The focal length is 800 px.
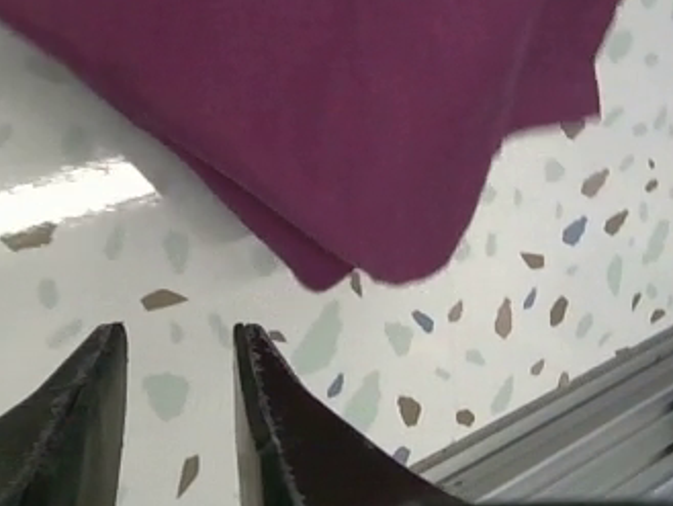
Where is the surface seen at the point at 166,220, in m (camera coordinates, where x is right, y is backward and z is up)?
(-0.062, -0.285, 0.012)

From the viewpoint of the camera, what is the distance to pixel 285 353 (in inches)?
13.13

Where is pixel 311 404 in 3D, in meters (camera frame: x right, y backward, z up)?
(-0.003, -0.104, -0.019)

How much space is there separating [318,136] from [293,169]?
0.014 m

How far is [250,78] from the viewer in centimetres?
24.6

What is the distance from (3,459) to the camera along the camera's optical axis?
0.272 feet

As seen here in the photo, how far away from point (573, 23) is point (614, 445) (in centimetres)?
25.5

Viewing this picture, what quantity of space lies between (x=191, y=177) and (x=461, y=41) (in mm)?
106

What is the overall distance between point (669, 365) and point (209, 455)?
30.9cm

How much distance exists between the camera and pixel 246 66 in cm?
24.5

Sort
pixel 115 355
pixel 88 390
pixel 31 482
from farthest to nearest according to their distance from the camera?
pixel 115 355 > pixel 88 390 > pixel 31 482

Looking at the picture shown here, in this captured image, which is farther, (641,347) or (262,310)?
(641,347)

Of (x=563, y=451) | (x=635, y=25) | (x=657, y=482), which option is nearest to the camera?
(x=635, y=25)

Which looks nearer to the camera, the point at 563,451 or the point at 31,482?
the point at 31,482

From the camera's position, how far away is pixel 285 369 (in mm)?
120

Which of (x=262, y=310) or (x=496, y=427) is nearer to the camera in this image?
(x=262, y=310)

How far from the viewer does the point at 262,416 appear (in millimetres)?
99

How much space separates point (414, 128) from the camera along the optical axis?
279 mm

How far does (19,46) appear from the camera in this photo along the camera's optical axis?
238 mm

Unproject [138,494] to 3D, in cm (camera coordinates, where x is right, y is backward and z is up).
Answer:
(-7.8, -30.9, -9.4)

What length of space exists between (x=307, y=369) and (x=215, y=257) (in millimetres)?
71

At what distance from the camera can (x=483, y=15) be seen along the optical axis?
0.282 m

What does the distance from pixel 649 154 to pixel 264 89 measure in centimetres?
27.1
